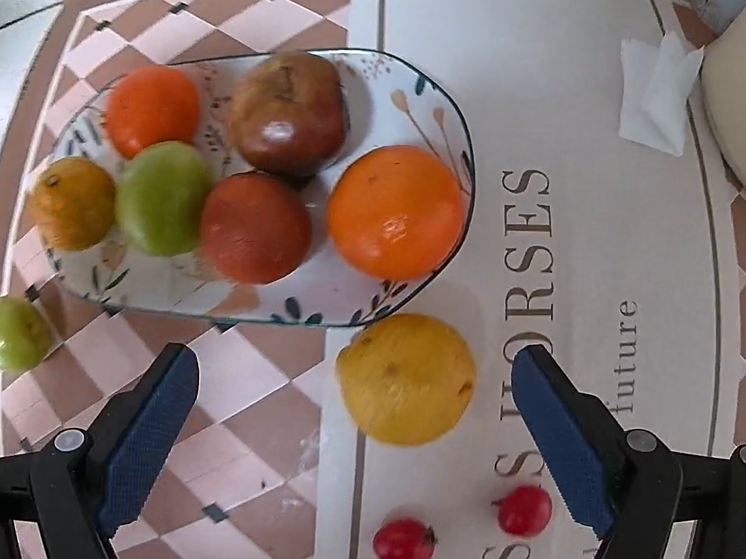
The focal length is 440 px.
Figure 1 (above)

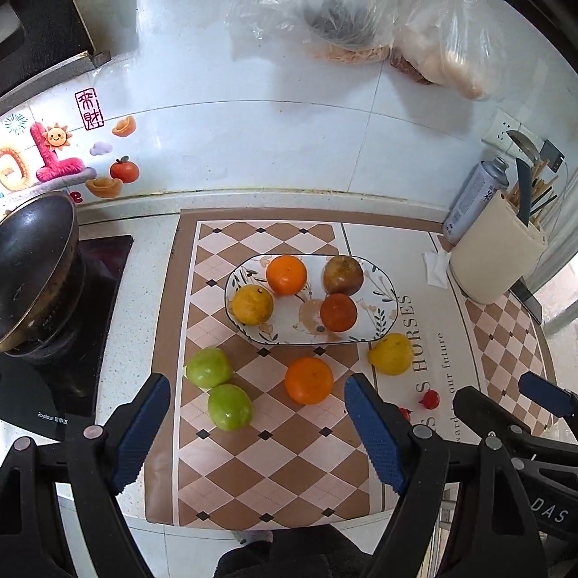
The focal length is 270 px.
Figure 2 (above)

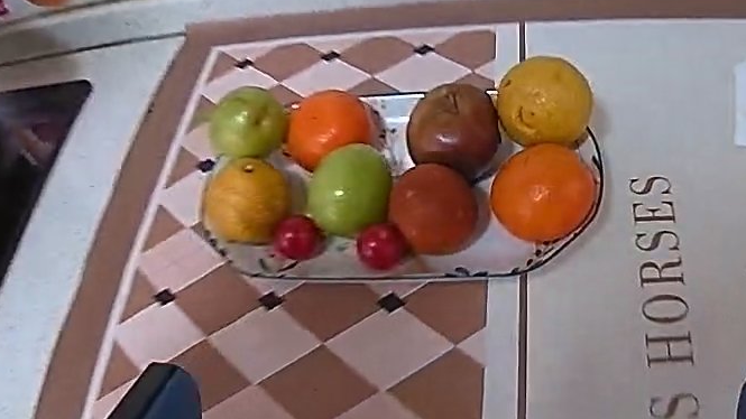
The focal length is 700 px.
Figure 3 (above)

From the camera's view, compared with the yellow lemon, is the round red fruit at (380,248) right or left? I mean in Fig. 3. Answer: left
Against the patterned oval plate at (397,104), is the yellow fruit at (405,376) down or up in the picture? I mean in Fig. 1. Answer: down
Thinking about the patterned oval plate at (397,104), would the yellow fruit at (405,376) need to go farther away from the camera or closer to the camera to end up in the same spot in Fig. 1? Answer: farther
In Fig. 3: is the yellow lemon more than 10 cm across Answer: No
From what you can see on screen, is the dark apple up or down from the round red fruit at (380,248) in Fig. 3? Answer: up
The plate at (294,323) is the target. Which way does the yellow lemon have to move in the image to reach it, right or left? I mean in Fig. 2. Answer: left
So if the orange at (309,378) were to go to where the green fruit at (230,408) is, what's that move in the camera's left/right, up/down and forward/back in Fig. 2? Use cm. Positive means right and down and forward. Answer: -10, 3, -2
